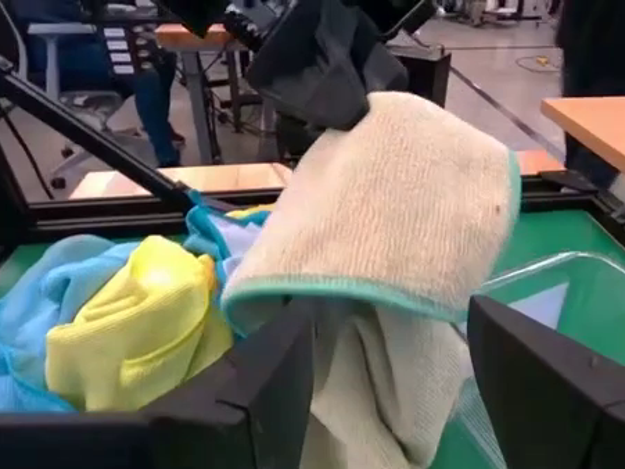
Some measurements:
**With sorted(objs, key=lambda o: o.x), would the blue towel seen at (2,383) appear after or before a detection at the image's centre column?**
before

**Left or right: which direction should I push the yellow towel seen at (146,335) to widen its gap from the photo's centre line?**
left

